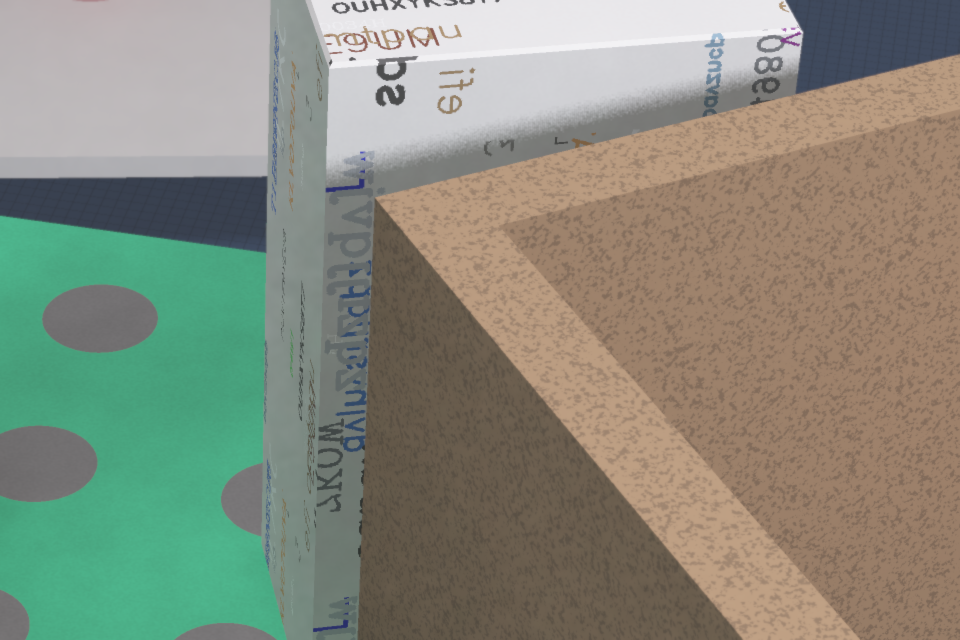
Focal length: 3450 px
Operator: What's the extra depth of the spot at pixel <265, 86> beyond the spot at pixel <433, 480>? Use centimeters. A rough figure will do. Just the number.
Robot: 133
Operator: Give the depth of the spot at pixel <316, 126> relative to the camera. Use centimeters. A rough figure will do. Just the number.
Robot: 64
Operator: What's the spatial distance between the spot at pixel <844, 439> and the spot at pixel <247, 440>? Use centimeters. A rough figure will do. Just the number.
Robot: 27
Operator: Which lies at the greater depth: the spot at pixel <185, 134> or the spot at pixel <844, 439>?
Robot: spot at pixel <185, 134>
